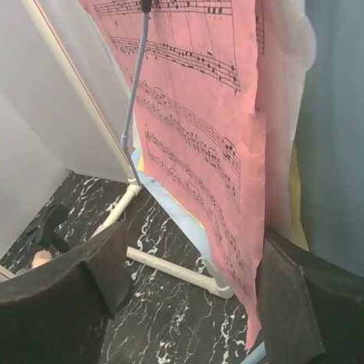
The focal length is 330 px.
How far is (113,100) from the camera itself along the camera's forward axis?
2.420 ft

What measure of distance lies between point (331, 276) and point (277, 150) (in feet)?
0.148

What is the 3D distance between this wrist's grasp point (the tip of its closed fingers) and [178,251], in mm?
639

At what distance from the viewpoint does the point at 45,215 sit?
1.857 feet

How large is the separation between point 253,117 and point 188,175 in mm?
111

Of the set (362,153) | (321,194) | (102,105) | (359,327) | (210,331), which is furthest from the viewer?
(102,105)

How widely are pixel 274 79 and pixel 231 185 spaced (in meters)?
0.051

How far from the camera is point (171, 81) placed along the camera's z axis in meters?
0.178

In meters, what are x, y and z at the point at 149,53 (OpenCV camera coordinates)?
(-0.019, -0.076, 0.194)

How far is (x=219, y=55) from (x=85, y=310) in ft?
0.303

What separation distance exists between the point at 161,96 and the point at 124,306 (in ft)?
2.025

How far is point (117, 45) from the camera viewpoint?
243 millimetres

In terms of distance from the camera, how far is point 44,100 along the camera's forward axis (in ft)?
2.793

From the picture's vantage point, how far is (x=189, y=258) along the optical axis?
2.462 ft

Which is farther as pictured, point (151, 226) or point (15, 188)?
point (15, 188)

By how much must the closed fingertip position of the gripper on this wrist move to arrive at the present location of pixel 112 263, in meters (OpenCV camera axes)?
(-0.028, 0.009, -0.029)

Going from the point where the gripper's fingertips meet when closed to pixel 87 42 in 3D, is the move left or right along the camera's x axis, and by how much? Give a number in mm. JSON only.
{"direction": "left", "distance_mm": 184}

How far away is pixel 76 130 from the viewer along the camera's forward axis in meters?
0.888

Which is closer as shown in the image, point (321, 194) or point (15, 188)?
point (321, 194)

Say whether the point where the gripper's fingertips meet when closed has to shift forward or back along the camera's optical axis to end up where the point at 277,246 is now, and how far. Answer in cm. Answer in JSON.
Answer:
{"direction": "back", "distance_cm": 4.4}

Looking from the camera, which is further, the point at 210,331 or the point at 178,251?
the point at 178,251

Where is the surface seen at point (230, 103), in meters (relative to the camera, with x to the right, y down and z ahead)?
(0.018, -0.029, 0.120)

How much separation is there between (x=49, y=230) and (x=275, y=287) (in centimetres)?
53.7

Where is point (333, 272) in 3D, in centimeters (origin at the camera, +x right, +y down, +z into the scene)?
(3.9, 2.4, 8.4)

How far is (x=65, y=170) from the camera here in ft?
3.735

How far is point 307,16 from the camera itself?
0.082 meters

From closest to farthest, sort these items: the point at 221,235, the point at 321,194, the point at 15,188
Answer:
the point at 321,194, the point at 221,235, the point at 15,188
